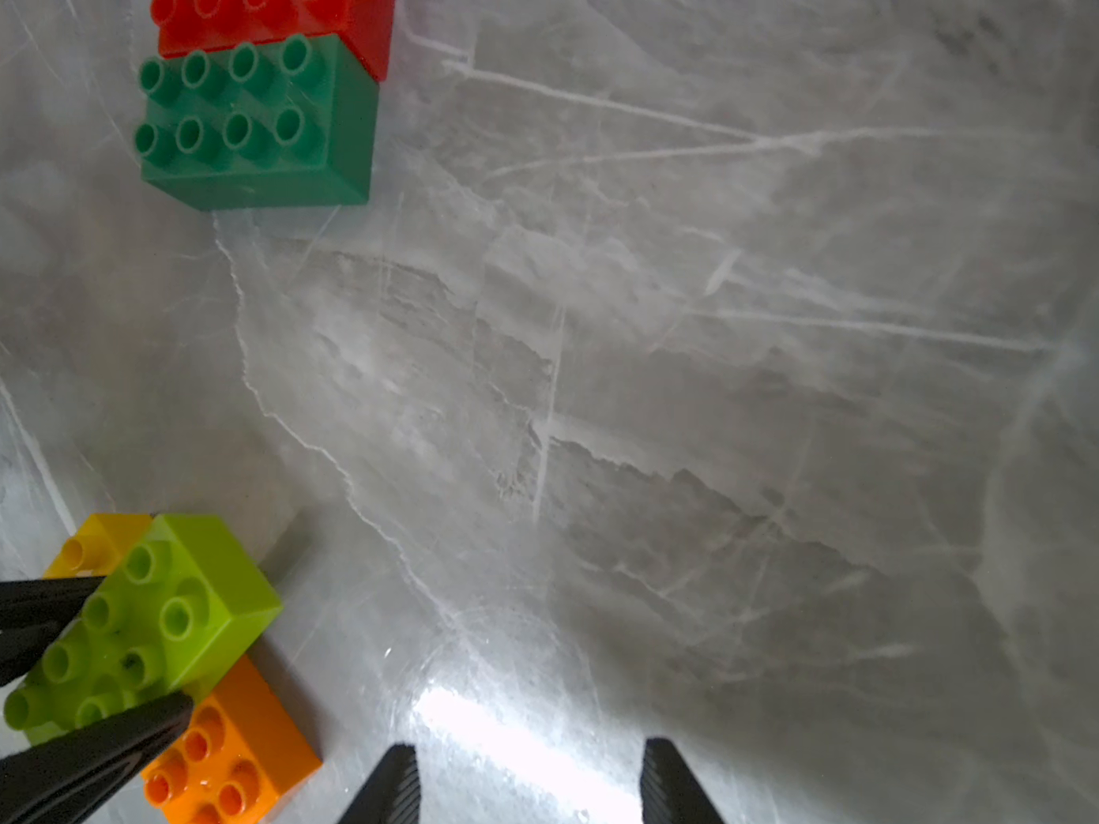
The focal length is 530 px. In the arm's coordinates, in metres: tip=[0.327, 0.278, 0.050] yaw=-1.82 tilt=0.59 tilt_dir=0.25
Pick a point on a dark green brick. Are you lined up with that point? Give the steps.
Dark green brick: pixel (255, 131)
Spot straight below the gripper: (568, 696)
Gap right in the picture ≈ -0.076 m
Gap up in the picture ≈ 0.133 m
Picture right, in the arm's axes = (cos(yaw), sin(yaw)) = (cos(-1.82), sin(-1.82)) = (-0.247, -0.969)
Picture up, in the arm's axes = (-sin(yaw), cos(yaw)) = (0.969, -0.247)
Move = gap right × picture right + gap up × picture up = -0.076 × (-0.247, -0.969) + 0.133 × (0.969, -0.247) = (0.148, 0.041) m
Goal = tip + move = (0.327, 0.278) + (0.148, 0.041) = (0.475, 0.319) m
Distance to move = √(0.148² + 0.041²) = 0.154 m
Lined up (within 0.02 m)? 0.154 ≥ 0.02, so no
